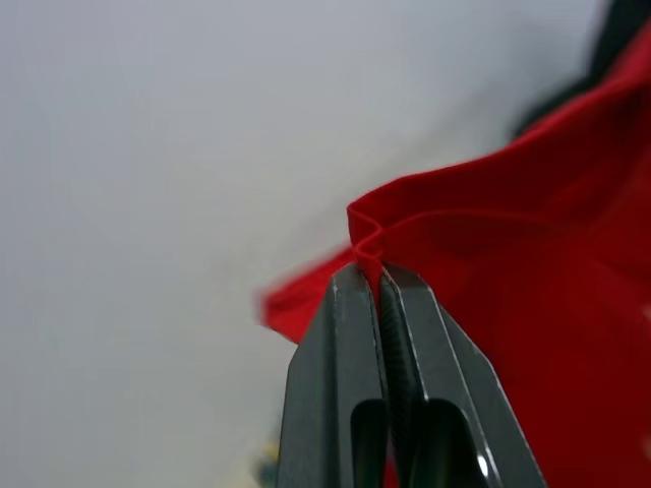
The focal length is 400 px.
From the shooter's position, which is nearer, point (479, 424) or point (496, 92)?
point (479, 424)

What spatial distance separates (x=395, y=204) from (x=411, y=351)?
0.048m

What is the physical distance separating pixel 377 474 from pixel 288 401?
0.019 m

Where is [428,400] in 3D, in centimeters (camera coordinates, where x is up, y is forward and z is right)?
(-2.3, 5.9, 1.5)

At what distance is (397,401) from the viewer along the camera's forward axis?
6.8cm

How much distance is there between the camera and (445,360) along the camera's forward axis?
6.5cm

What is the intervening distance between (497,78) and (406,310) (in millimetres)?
922

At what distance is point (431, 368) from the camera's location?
0.063 meters

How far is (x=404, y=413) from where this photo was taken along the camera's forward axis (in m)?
0.065

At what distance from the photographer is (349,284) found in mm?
80

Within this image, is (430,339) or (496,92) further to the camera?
(496,92)

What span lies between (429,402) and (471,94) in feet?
2.944

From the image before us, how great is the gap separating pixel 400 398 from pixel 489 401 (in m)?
0.014

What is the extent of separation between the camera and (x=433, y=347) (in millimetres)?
67

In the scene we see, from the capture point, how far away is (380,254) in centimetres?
9.9

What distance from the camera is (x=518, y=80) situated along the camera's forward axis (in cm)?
84.9

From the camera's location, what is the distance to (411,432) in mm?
63

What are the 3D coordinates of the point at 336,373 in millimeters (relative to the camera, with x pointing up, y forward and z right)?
(-21, 63, 2)

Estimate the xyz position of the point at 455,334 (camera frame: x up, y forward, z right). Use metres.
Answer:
(-0.016, 0.070, 0.023)

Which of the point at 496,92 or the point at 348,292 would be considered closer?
the point at 348,292
